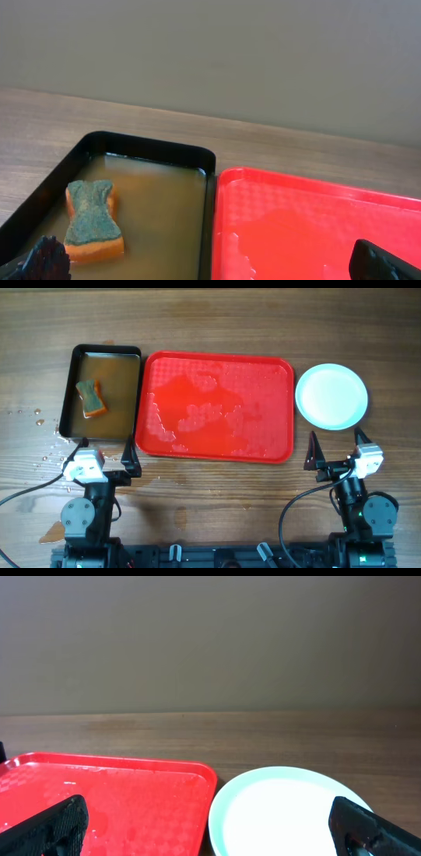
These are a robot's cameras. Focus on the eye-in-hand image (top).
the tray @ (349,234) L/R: right
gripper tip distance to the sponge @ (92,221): 21 cm
